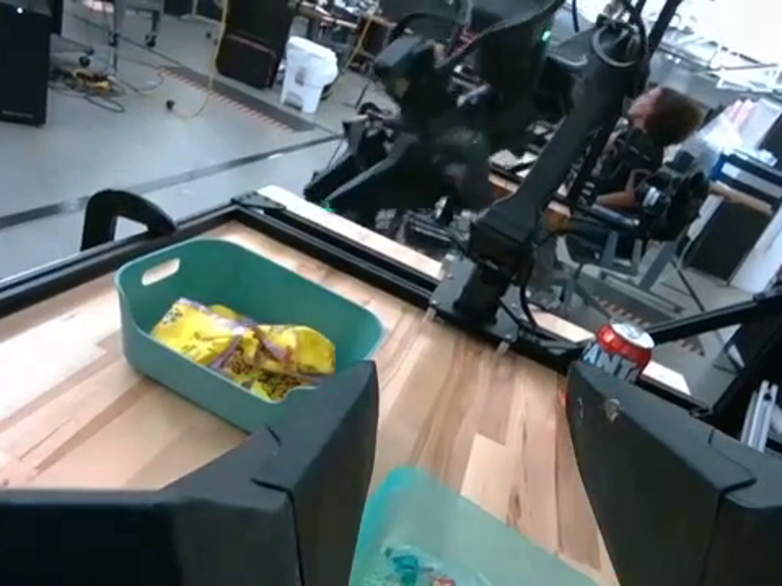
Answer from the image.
(1) Tell me how much farther the gripper must advance to line up with the teal bin at x=150, y=301.
Solution: about 33.7 centimeters
(2) Please say if the teal bin at x=150, y=301 is on the left or right of the tool.
Solution: left
